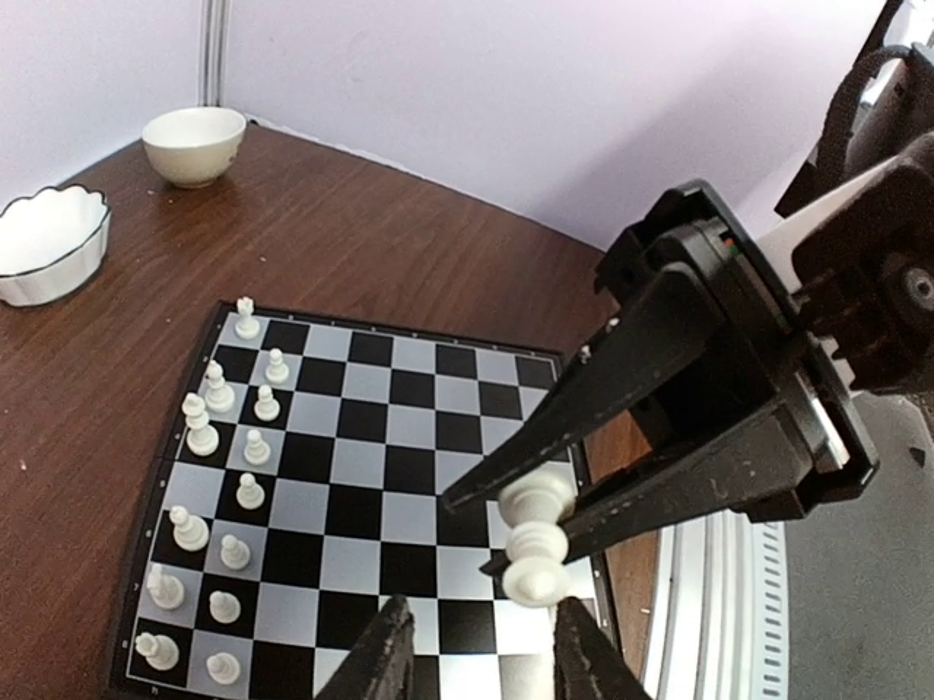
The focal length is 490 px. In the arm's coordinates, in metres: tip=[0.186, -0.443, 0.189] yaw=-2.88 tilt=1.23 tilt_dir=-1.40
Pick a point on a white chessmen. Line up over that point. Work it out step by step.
White chessmen: pixel (202, 441)
Going straight down, the gripper lands at: (485, 618)
Offset right in the image ≈ -0.133 m
Offset up in the image ≈ 0.118 m
Image right, in the arm's axes = (cos(yaw), sin(yaw)) = (cos(-2.88), sin(-2.88)) = (-0.966, -0.259)
Image up, in the arm's axes = (-sin(yaw), cos(yaw)) = (0.259, -0.966)
Move = offset right × image right + offset up × image up = -0.133 × (-0.966, -0.259) + 0.118 × (0.259, -0.966) = (0.159, -0.080) m
Goal = tip + move = (0.186, -0.443) + (0.159, -0.080) = (0.345, -0.523) m
Length of the move = √(0.159² + (-0.080)²) = 0.178 m
Already lined up (within 0.02 m)? 0.178 ≥ 0.02, so no
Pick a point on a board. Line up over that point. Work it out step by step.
Board: pixel (390, 411)
Going straight down, the gripper lands at: (485, 618)
Offset right in the image ≈ -0.025 m
Offset up in the image ≈ 0.173 m
Image right, in the arm's axes = (cos(yaw), sin(yaw)) = (cos(-2.88), sin(-2.88)) = (-0.966, -0.259)
Image up, in the arm's axes = (-sin(yaw), cos(yaw)) = (0.259, -0.966)
Move = offset right × image right + offset up × image up = -0.025 × (-0.966, -0.259) + 0.173 × (0.259, -0.966) = (0.069, -0.161) m
Goal = tip + move = (0.186, -0.443) + (0.069, -0.161) = (0.255, -0.604) m
Length of the move = √(0.069² + (-0.161)²) = 0.175 m
Already lined up (within 0.02 m)? 0.175 ≥ 0.02, so no
